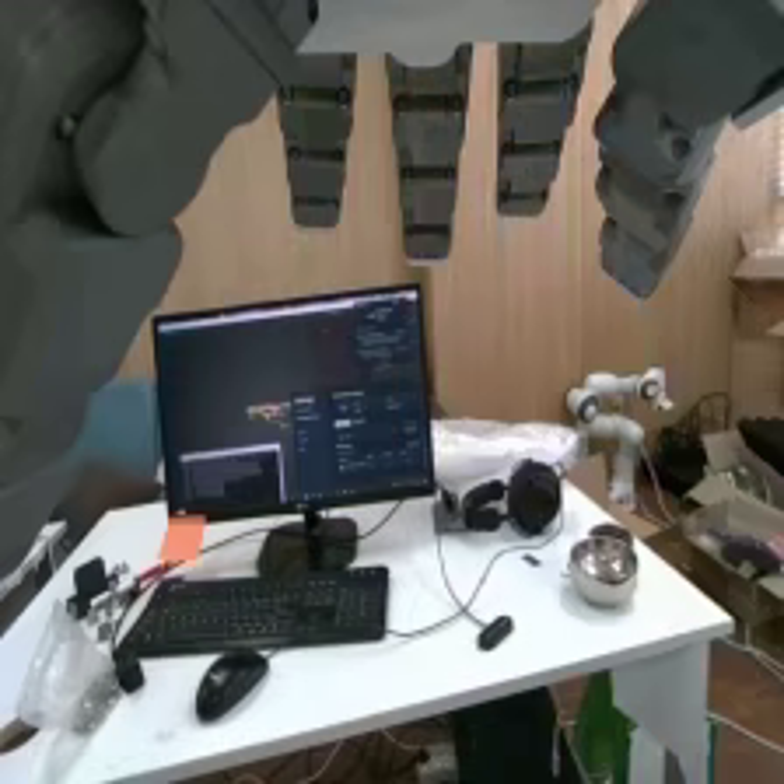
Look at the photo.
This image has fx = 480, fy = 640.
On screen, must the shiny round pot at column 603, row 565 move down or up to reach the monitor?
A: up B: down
A
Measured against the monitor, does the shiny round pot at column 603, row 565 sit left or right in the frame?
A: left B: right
B
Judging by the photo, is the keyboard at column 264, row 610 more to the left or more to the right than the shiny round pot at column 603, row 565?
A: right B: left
B
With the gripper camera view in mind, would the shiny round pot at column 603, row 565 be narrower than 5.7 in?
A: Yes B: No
A
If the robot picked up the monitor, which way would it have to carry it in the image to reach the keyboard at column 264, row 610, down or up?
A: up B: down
B
